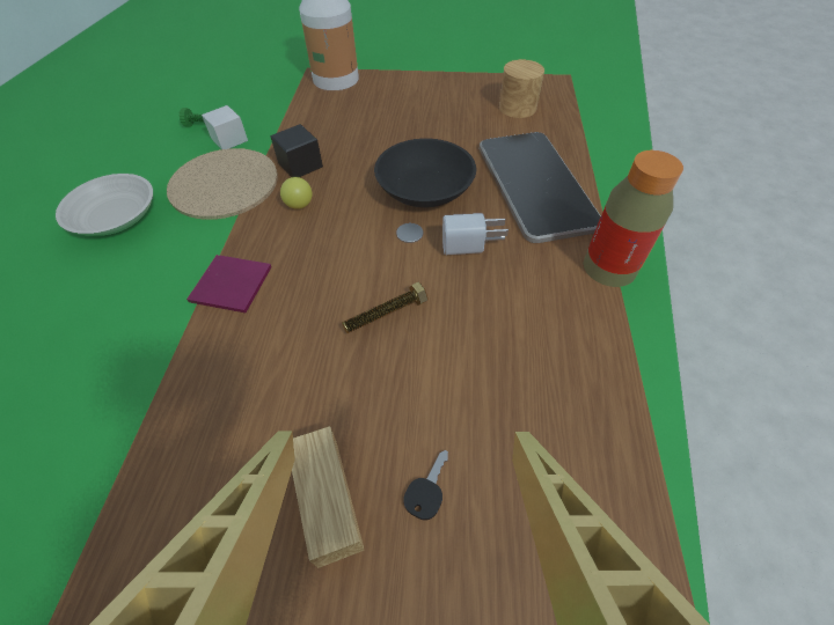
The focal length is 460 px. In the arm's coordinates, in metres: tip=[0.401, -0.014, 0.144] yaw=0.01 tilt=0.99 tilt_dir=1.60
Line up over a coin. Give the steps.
Coin: at (409, 233)
Spot straight below the gripper: (414, 550)
Gap right in the image ~ -0.003 m
Gap up in the image ~ 0.248 m
Image right, in the arm's axes = (cos(yaw), sin(yaw)) = (cos(0.01), sin(0.01)) = (1.000, 0.010)
Image up, in the arm's axes = (-sin(yaw), cos(yaw)) = (-0.010, 1.000)
Move = gap right * image right + gap up * image up = -0.003 * (1.000, 0.010) + 0.248 * (-0.010, 1.000) = (-0.005, 0.248) m
Target = tip + move = (0.401, -0.014) + (-0.005, 0.248) = (0.396, 0.234) m
Length of the move = sqrt((-0.005)**2 + 0.248**2) = 0.248 m
Lined up to begin with (within 0.02 m)? 0.248 >= 0.02, so no
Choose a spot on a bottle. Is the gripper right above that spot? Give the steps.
Bottle: at (633, 219)
Spot straight below the gripper: (414, 550)
Gap right in the image ~ 0.150 m
Gap up in the image ~ 0.189 m
Image right, in the arm's axes = (cos(yaw), sin(yaw)) = (cos(0.01), sin(0.01)) = (1.000, 0.010)
Image up, in the arm's axes = (-sin(yaw), cos(yaw)) = (-0.010, 1.000)
Move = gap right * image right + gap up * image up = 0.150 * (1.000, 0.010) + 0.189 * (-0.010, 1.000) = (0.148, 0.191) m
Target = tip + move = (0.401, -0.014) + (0.148, 0.191) = (0.549, 0.177) m
Length of the move = sqrt(0.148**2 + 0.191**2) = 0.242 m
Lined up (within 0.02 m)? 0.242 >= 0.02, so no
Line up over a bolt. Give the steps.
Bolt: at (387, 308)
Spot straight below the gripper: (414, 550)
Gap right in the image ~ -0.019 m
Gap up in the image ~ 0.159 m
Image right, in the arm's axes = (cos(yaw), sin(yaw)) = (cos(0.01), sin(0.01)) = (1.000, 0.010)
Image up, in the arm's axes = (-sin(yaw), cos(yaw)) = (-0.010, 1.000)
Move = gap right * image right + gap up * image up = -0.019 * (1.000, 0.010) + 0.159 * (-0.010, 1.000) = (-0.021, 0.159) m
Target = tip + move = (0.401, -0.014) + (-0.021, 0.159) = (0.380, 0.145) m
Length of the move = sqrt((-0.021)**2 + 0.159**2) = 0.160 m
Lined up to begin with (within 0.02 m)? 0.160 >= 0.02, so no
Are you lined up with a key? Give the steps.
Key: at (425, 492)
Spot straight below the gripper: (414, 550)
Gap right in the image ~ 0.006 m
Gap up in the image ~ 0.029 m
Image right, in the arm's axes = (cos(yaw), sin(yaw)) = (cos(0.01), sin(0.01)) = (1.000, 0.010)
Image up, in the arm's axes = (-sin(yaw), cos(yaw)) = (-0.010, 1.000)
Move = gap right * image right + gap up * image up = 0.006 * (1.000, 0.010) + 0.029 * (-0.010, 1.000) = (0.006, 0.029) m
Target = tip + move = (0.401, -0.014) + (0.006, 0.029) = (0.407, 0.015) m
Length of the move = sqrt(0.006**2 + 0.029**2) = 0.030 m
Lined up (within 0.02 m)? 0.030 >= 0.02, so no
